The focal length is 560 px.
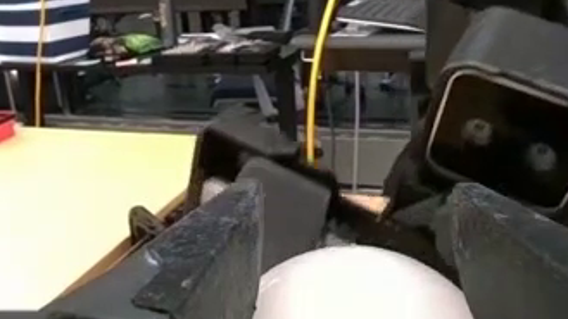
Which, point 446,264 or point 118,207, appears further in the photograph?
point 118,207

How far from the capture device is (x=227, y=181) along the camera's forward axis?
0.194 m

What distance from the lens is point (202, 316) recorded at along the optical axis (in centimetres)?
7.1

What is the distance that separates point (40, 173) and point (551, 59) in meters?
0.998

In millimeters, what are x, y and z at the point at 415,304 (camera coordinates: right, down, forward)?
(23, 25, 98)

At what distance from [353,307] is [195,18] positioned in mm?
3039

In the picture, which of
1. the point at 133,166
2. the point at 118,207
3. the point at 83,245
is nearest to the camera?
the point at 83,245

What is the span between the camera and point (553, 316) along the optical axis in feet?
0.231

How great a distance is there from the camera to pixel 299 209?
0.161 meters

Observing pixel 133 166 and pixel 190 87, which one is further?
pixel 190 87

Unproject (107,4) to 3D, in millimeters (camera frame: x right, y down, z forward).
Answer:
(-989, -874, 3086)

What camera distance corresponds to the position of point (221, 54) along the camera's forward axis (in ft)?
7.064

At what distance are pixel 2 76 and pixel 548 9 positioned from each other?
2443mm

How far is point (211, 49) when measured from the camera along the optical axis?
2.219 meters

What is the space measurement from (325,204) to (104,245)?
2.094 ft

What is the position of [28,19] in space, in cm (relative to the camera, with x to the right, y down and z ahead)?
(-93.4, -51.2, 201.1)

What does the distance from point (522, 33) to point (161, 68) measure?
6.882 feet

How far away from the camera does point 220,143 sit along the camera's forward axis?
187mm

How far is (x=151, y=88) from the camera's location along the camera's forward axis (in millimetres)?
2693

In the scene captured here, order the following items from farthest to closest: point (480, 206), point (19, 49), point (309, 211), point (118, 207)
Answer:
point (19, 49), point (118, 207), point (309, 211), point (480, 206)

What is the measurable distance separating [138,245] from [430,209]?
622 millimetres

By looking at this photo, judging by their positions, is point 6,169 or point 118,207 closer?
point 118,207

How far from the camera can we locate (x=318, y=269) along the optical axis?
104mm
